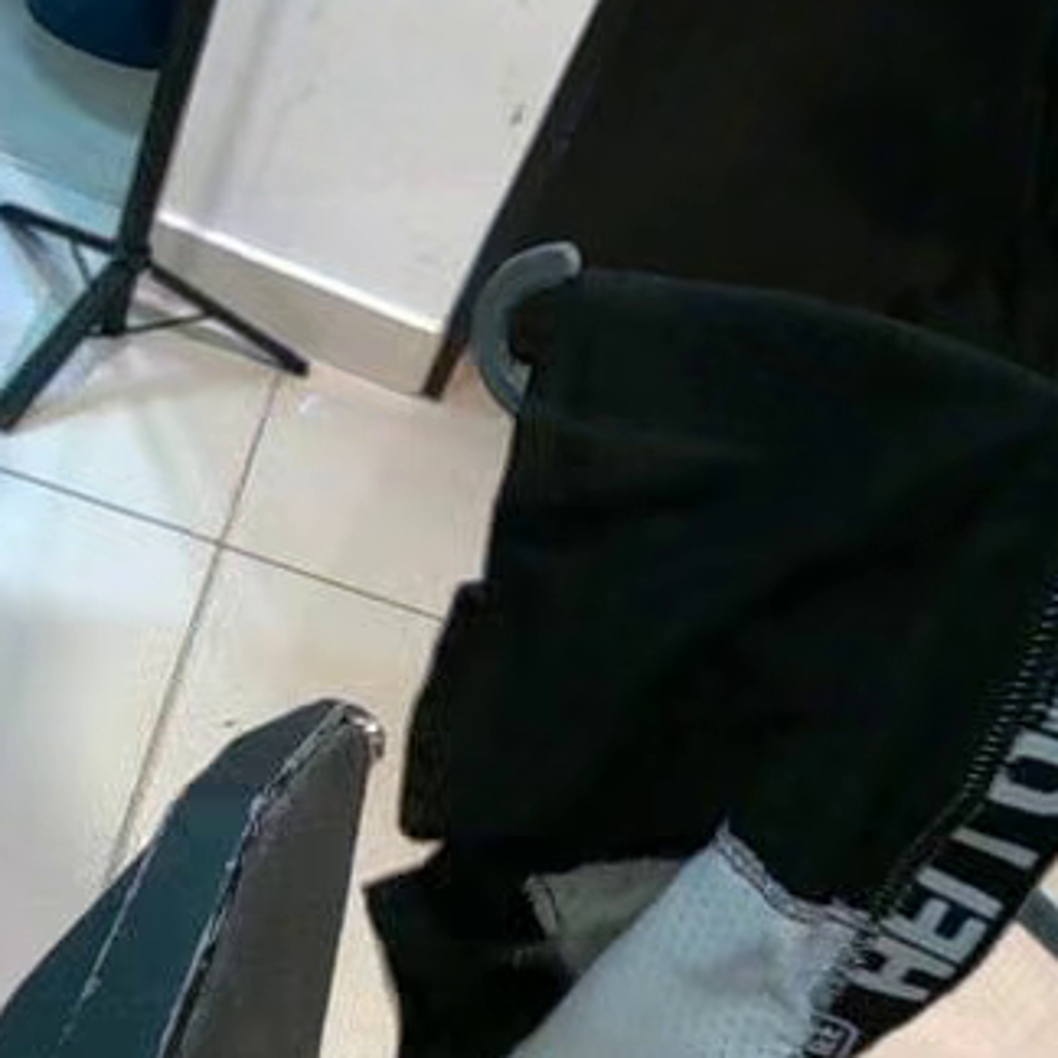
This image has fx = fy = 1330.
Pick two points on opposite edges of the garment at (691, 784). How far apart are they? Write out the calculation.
Real span: about 15.1 cm
Opposite edges: (415, 713), (1041, 875)
Apparent span = sqrt((1041 - 415)^2 + (875 - 713)^2) = 647 px
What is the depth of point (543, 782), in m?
0.303
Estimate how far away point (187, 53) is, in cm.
118.1
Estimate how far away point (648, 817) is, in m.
0.298
